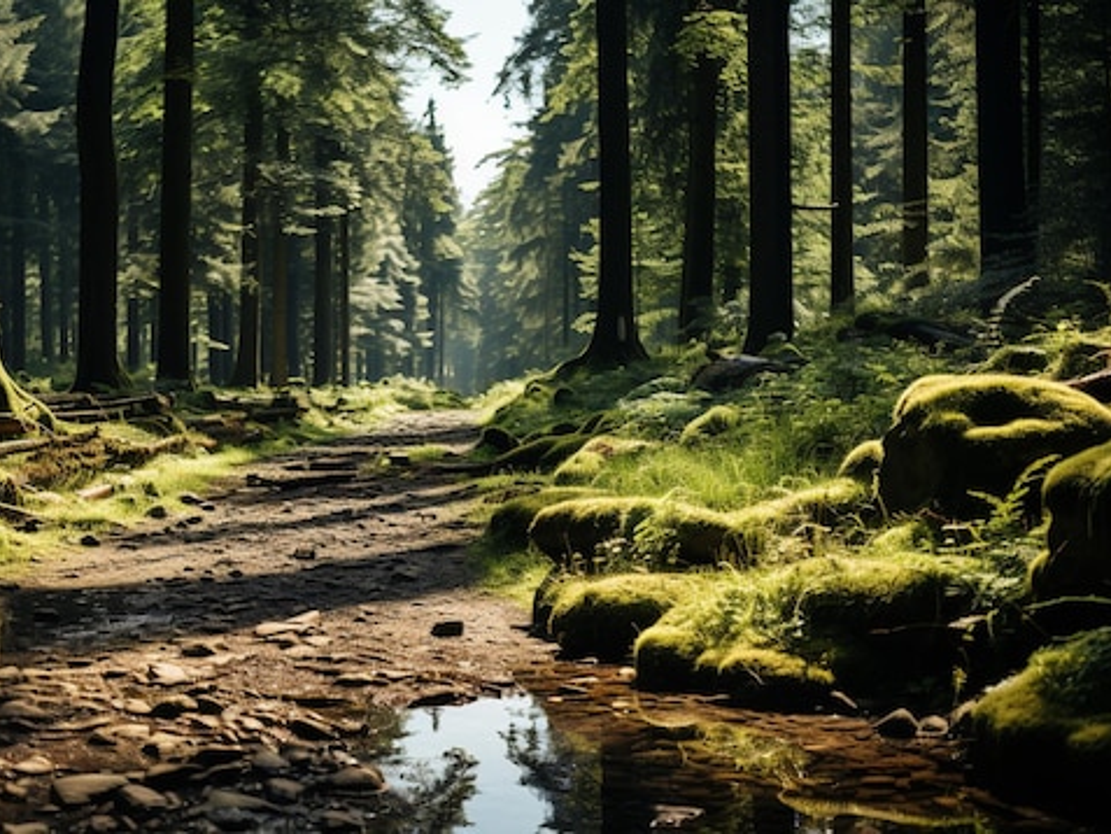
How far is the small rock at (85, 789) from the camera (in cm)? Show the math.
Opposite edges: (50, 794), (129, 782)
Actual span ≈ 28.3 cm
Span in pixels = sqrt((129 - 50)^2 + (794 - 782)^2) = 80 px
Focal length ≈ 1080 px
Distance from the camera = focal length * actual span / span in pixels = 1080 * 28.3 / 80 = 382.1 cm
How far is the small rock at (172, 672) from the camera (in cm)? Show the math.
Opposite edges: (146, 675), (191, 675)
Actual span ≈ 22.6 cm
Span in pixels = 191 - 146 = 45 px
Distance from the camera = focal length * actual span / span in pixels = 1080 * 22.6 / 45 = 542.4 cm
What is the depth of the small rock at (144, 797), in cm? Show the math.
Opposite edges: (119, 792), (171, 806)
Actual span ≈ 18.7 cm
Span in pixels = sqrt((171 - 119)^2 + (806 - 792)^2) = 54 px
Distance from the camera = focal length * actual span / span in pixels = 1080 * 18.7 / 54 = 374.0 cm
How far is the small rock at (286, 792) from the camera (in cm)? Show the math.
Opposite edges: (262, 783), (305, 791)
Actual span ≈ 15.5 cm
Span in pixels = sqrt((305 - 262)^2 + (791 - 783)^2) = 44 px
Distance from the camera = focal length * actual span / span in pixels = 1080 * 15.5 / 44 = 380.5 cm
